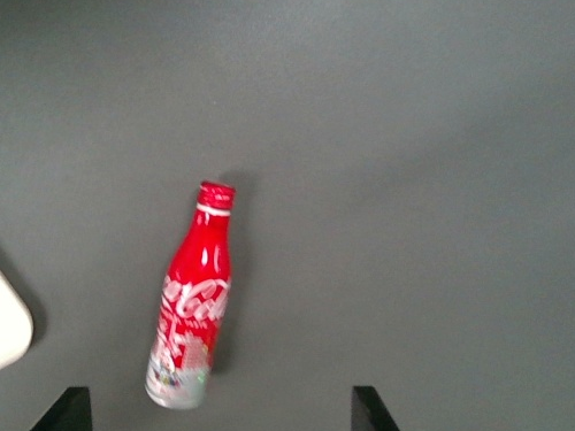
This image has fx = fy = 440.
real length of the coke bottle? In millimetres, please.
around 182 millimeters

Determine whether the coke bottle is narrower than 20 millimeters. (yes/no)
no

